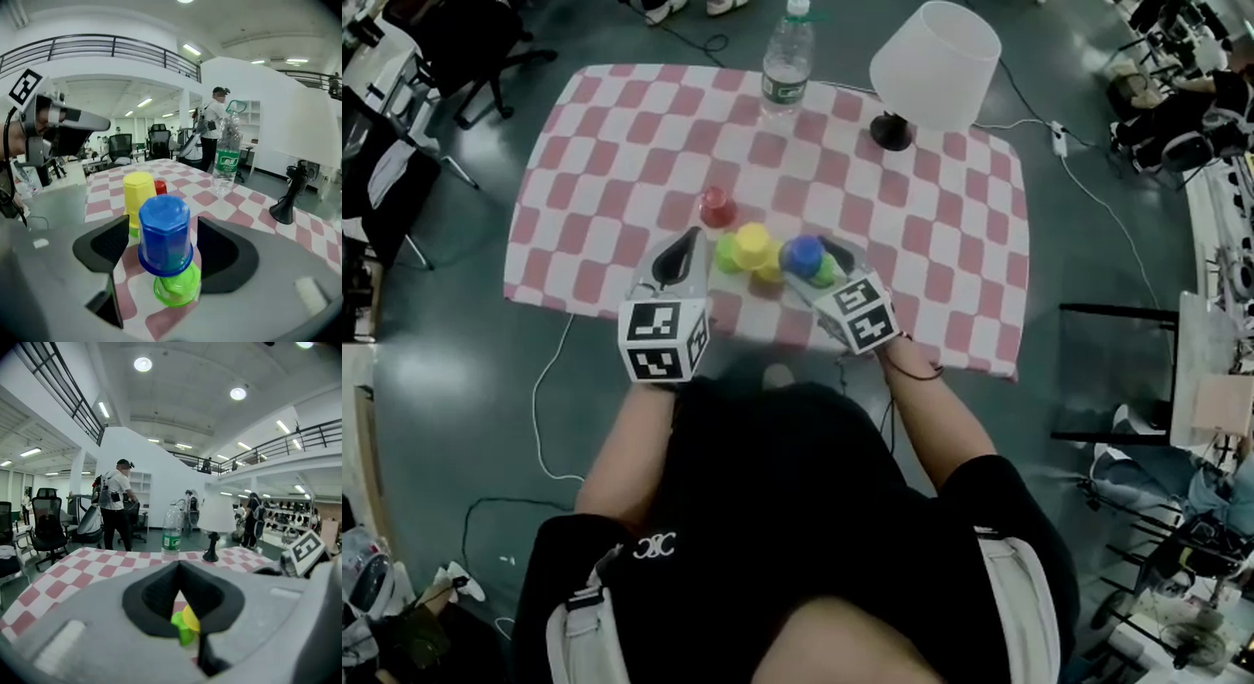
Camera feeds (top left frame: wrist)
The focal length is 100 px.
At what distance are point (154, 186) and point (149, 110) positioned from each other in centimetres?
541.6

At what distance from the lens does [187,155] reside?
2490mm

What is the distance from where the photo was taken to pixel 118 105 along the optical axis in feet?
11.731

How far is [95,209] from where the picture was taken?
10.49 inches

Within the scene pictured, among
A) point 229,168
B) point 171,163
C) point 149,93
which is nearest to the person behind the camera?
point 229,168

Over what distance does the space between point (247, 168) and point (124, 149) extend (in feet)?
9.871

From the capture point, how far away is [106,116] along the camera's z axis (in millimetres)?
4189

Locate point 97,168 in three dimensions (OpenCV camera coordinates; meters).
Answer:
(-1.721, -0.045, 2.008)

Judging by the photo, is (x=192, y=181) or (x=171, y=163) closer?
(x=192, y=181)

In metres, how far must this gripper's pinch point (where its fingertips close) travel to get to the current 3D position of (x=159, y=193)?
0.162

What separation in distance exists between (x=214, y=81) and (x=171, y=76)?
1373 millimetres

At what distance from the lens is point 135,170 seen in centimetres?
58.3

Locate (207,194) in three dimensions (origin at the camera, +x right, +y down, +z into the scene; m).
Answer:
(0.137, 0.087, 0.368)

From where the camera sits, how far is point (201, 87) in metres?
2.747

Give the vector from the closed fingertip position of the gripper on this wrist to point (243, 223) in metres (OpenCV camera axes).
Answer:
(0.213, 0.093, 0.120)

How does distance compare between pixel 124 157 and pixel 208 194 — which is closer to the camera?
pixel 208 194

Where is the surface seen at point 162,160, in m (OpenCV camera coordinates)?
(-0.068, -0.079, 0.758)

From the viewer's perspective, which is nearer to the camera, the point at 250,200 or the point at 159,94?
the point at 250,200

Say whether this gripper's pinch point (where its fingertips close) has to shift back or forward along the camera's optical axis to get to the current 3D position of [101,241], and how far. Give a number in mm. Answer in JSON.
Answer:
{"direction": "back", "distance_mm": 63}

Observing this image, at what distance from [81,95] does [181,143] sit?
3543 mm

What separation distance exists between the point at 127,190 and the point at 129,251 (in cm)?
14.7

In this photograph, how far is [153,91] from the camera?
9.568 ft

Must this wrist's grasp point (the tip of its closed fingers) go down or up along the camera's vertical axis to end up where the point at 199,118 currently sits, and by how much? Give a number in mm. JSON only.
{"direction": "up", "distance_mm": 777}

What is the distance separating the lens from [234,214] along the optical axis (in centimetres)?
26.5

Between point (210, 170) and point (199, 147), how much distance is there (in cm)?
62.1

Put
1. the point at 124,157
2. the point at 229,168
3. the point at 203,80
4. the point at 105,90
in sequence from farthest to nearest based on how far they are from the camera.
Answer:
the point at 203,80, the point at 105,90, the point at 124,157, the point at 229,168

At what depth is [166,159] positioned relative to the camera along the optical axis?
78.7cm
